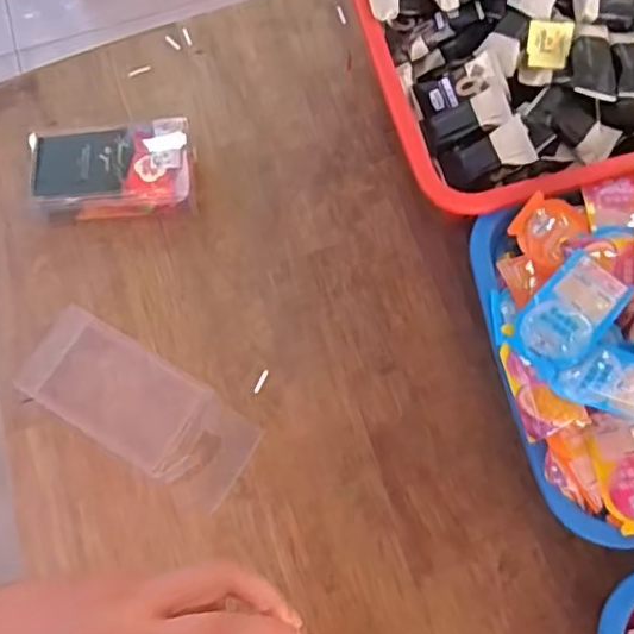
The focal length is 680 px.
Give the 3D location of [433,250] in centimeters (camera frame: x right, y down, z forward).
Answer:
(10.9, -6.2, 63.0)

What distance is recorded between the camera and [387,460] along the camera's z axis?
56.9cm

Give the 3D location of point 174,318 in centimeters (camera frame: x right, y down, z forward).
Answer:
(-12.8, 0.1, 60.6)

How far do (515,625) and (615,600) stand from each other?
106 millimetres

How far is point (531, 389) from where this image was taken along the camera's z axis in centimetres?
48.1

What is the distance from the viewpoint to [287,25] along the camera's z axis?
2.274ft

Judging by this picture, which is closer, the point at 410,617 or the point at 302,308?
the point at 410,617

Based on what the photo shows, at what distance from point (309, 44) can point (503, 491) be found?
18.62 inches

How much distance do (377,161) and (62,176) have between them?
0.293m

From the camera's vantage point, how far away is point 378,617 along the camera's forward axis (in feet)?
1.763

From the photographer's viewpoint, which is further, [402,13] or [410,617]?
[402,13]

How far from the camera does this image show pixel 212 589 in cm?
28.9

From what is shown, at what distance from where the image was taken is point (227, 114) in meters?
0.676

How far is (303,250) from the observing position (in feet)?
2.076

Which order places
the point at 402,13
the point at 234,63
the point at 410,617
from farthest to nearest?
the point at 234,63 > the point at 402,13 > the point at 410,617

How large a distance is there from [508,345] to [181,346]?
0.919 ft

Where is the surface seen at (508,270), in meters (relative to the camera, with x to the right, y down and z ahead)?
(0.147, -0.036, 0.517)

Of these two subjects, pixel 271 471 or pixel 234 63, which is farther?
pixel 234 63

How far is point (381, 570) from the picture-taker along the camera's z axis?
1.791ft

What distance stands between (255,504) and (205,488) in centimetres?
4.4

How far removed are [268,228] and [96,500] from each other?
0.931 feet

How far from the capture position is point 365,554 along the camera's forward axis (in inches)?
21.60

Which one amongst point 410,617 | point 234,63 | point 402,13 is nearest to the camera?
point 410,617
